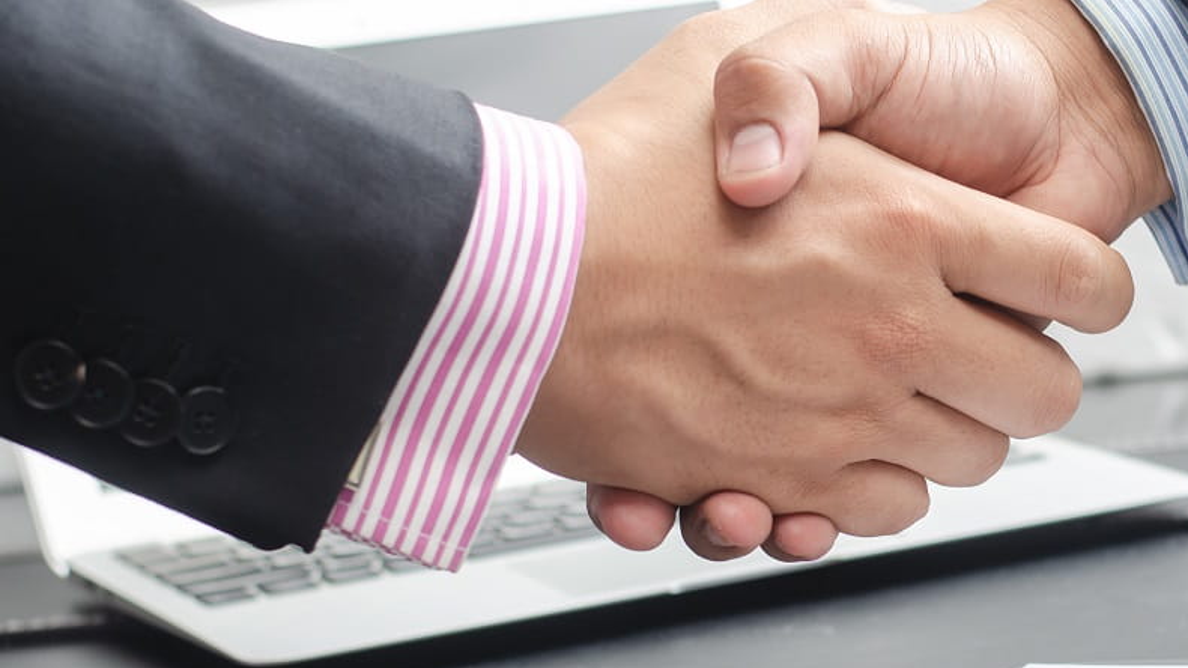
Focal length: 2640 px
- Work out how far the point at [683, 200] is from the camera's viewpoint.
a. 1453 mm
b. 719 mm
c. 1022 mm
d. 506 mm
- b.
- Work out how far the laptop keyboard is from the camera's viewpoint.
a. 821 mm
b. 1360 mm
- a.
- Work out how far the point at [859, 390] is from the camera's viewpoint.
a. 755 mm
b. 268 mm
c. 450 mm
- a.
